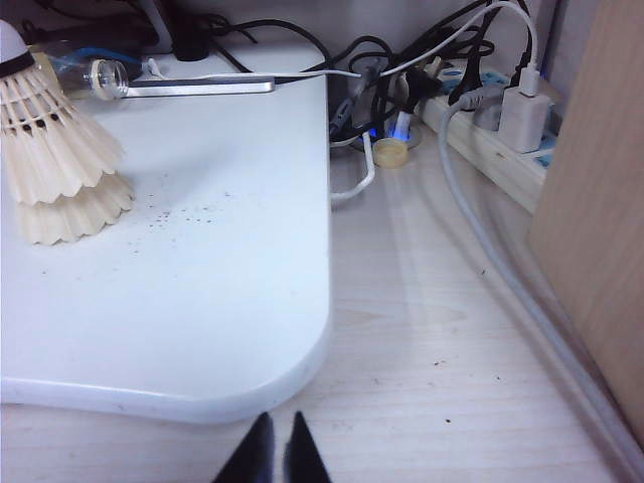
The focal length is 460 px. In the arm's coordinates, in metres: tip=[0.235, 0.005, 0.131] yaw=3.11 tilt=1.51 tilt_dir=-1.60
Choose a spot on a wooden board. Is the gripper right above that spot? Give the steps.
Wooden board: pixel (587, 231)
Where the gripper would land: below the picture
Gap right in the picture ≈ 0.139 m
Gap up in the picture ≈ 0.146 m
Picture right, in the arm's axes = (cos(yaw), sin(yaw)) = (cos(3.11), sin(3.11)) = (-1.000, 0.032)
Picture up, in the arm's axes = (-sin(yaw), cos(yaw)) = (-0.032, -1.000)
Move = gap right × picture right + gap up × picture up = 0.139 × (-1.000, 0.032) + 0.146 × (-0.032, -1.000) = (-0.144, -0.142) m
Target = tip + move = (0.235, 0.005) + (-0.144, -0.142) = (0.091, -0.137) m
Distance to move = √((-0.144)² + (-0.142)²) = 0.202 m
Lined up (within 0.02 m)? 0.202 ≥ 0.02, so no
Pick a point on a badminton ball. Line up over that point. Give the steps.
Badminton ball: pixel (58, 155)
Where the gripper would land: below the picture
Gap right in the picture ≈ -0.132 m
Gap up in the picture ≈ 0.157 m
Picture right, in the arm's axes = (cos(yaw), sin(yaw)) = (cos(3.11), sin(3.11)) = (-1.000, 0.032)
Picture up, in the arm's axes = (-sin(yaw), cos(yaw)) = (-0.032, -1.000)
Move = gap right × picture right + gap up × picture up = -0.132 × (-1.000, 0.032) + 0.157 × (-0.032, -1.000) = (0.127, -0.161) m
Target = tip + move = (0.235, 0.005) + (0.127, -0.161) = (0.362, -0.156) m
Distance to move = √(0.127² + (-0.161)²) = 0.205 m
Lined up already (within 0.02 m)? 0.205 ≥ 0.02, so no
